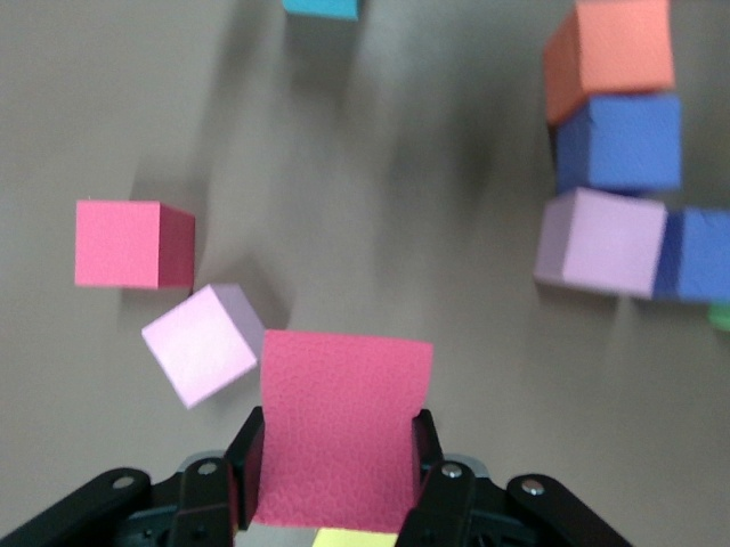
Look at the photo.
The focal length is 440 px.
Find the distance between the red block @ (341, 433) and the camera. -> Approximately 0.145 m.
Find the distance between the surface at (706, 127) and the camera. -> Approximately 0.347 m.
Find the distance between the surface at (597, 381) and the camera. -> Approximately 0.352 m.
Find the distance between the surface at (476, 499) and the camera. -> Approximately 0.110 m.
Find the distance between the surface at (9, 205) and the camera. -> Approximately 0.373 m.
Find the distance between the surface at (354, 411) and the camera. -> Approximately 0.147 m.
